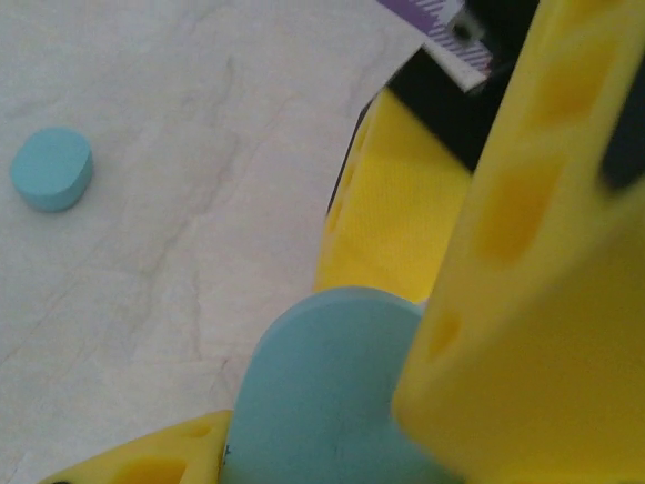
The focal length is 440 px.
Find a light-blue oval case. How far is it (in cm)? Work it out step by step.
Location: (53, 165)
Endpoints: (33, 207), (72, 130)
Size in pixels = √((72 − 33)² + (207 − 130)²) = 86 px
Actual size ≈ 6.1 cm
Depth = focal length × actual size ÷ size in pixels = 440 × 6.1 ÷ 86 = 31.2 cm
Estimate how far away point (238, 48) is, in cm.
43.2
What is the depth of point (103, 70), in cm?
36.8
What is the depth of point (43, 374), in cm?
25.4
